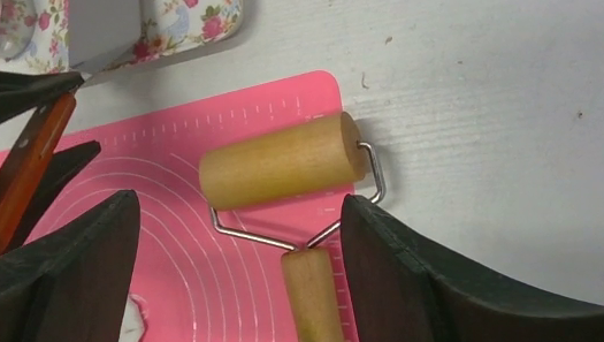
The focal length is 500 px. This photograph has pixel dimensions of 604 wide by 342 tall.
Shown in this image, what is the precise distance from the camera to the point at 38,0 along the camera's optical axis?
40.8 centimetres

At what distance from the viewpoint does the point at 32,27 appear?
1.340 feet

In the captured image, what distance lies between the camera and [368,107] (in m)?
0.30

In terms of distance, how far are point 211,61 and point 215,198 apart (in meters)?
0.10

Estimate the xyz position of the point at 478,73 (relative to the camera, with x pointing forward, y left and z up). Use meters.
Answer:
(0.279, -0.095, 0.053)

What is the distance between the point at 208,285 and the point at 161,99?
0.14 m

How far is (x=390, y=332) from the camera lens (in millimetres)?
103

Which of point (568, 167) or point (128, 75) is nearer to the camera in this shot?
point (568, 167)

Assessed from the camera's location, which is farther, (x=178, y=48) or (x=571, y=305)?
(x=178, y=48)

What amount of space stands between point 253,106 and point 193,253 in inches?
4.34

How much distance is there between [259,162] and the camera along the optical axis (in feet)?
0.94

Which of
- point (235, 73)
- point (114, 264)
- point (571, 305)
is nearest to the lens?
point (571, 305)

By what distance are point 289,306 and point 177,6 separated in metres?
0.22

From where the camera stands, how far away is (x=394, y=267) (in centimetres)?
9.9

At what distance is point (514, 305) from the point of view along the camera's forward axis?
70 millimetres

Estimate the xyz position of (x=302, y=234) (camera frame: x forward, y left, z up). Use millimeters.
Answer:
(315, 1, -39)

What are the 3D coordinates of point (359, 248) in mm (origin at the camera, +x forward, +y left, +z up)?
(128, -14, -19)

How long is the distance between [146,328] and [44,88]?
0.19 m

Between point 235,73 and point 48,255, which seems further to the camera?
point 235,73

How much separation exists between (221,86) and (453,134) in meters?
0.15

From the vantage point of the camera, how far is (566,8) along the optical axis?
0.26 metres

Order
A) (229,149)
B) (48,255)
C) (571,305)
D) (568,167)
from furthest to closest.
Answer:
(229,149) → (568,167) → (48,255) → (571,305)

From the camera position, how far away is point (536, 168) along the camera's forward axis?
26.8cm
